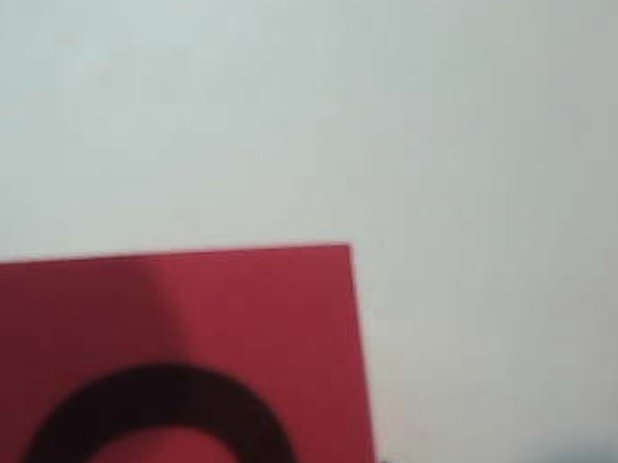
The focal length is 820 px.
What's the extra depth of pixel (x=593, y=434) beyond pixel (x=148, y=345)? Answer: The range offset of pixel (x=593, y=434) beyond pixel (x=148, y=345) is 10.7 centimetres.
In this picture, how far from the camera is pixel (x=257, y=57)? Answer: Relative to the camera, pixel (x=257, y=57) sits at a depth of 19.7 centimetres.
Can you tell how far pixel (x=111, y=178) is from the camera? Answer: In this image, the depth of pixel (x=111, y=178) is roughly 18.5 centimetres.
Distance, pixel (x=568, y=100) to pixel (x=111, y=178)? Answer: In the real scene, pixel (x=568, y=100) and pixel (x=111, y=178) are separated by 11.5 centimetres, point to point.
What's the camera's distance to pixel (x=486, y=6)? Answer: In camera coordinates, pixel (x=486, y=6) has a depth of 21.2 centimetres.
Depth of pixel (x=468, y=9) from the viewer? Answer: From where the picture was taken, pixel (x=468, y=9) is about 21.1 centimetres away.
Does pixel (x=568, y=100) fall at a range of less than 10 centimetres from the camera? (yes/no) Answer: no
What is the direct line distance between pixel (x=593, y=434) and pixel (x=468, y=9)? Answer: As the crow flies, pixel (x=593, y=434) to pixel (x=468, y=9) is 10.6 centimetres.
